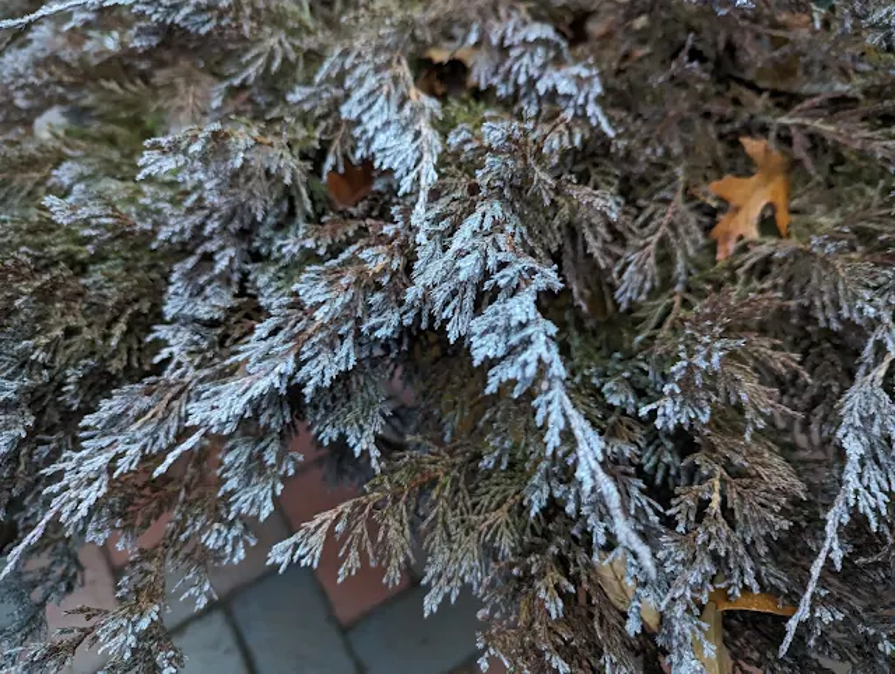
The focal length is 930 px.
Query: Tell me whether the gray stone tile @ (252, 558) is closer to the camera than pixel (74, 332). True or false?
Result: false
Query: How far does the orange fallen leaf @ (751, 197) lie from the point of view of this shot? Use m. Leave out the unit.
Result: 0.760
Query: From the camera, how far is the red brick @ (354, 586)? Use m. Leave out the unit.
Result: 0.864
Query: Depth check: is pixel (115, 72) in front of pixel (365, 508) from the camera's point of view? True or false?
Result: false
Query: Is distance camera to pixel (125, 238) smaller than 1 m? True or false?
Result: true
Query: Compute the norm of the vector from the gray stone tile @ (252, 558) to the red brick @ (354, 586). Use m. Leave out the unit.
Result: 0.099
